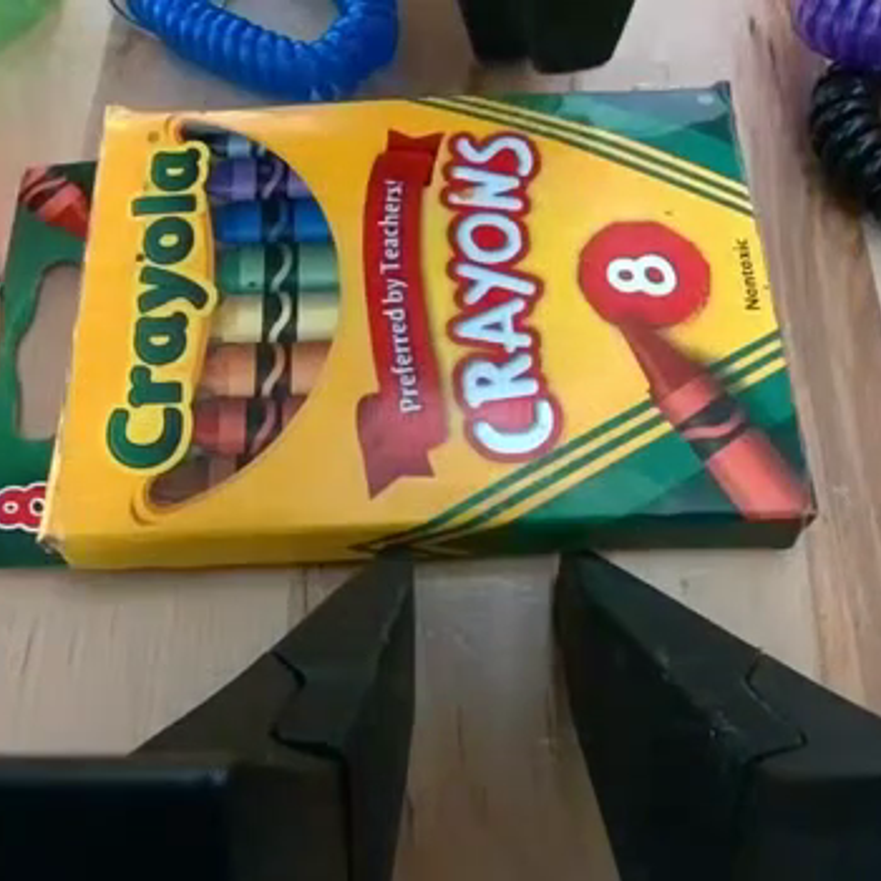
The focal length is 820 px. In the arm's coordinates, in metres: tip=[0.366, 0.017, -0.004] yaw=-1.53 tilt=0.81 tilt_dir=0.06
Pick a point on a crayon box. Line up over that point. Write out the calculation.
Crayon box: at (396, 313)
Spot straight below the gripper: (488, 600)
Gap right in the image ≈ -0.012 m
Gap up in the image ≈ 0.033 m
Image right, in the arm's axes = (cos(yaw), sin(yaw)) = (cos(-1.53), sin(-1.53)) = (0.041, -0.999)
Image up, in the arm's axes = (-sin(yaw), cos(yaw)) = (0.999, 0.041)
Move = gap right × image right + gap up × image up = -0.012 × (0.041, -0.999) + 0.033 × (0.999, 0.041) = (0.032, 0.013) m
Target = tip + move = (0.366, 0.017) + (0.032, 0.013) = (0.398, 0.030) m
Length of the move = √(0.032² + 0.013²) = 0.035 m
Lined up before moving (within 0.02 m)? 0.035 ≥ 0.02, so no
